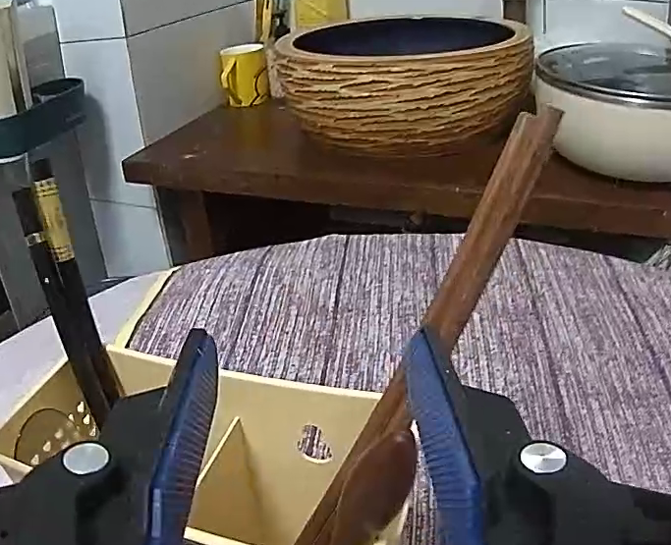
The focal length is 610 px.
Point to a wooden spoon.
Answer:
(369, 486)

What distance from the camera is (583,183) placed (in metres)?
0.688

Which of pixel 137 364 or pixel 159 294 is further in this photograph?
pixel 159 294

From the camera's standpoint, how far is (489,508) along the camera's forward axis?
80 millimetres

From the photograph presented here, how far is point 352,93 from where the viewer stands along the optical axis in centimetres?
72.7

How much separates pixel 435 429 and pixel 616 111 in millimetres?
609

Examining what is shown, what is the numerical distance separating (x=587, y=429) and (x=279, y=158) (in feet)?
1.944

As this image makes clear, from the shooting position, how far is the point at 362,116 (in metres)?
0.744

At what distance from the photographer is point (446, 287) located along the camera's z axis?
18.1 centimetres

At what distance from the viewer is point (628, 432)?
356 mm

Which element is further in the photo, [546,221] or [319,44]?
[319,44]

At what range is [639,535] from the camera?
7.3 cm

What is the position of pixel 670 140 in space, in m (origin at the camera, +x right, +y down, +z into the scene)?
(0.375, -0.134, 0.589)

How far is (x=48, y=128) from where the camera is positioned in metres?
0.815

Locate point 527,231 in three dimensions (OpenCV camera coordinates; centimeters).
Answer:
(23.0, -4.5, 70.2)

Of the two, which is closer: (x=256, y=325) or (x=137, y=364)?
(x=137, y=364)

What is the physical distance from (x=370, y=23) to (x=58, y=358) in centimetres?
77.9

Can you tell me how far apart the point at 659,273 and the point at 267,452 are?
1.395ft
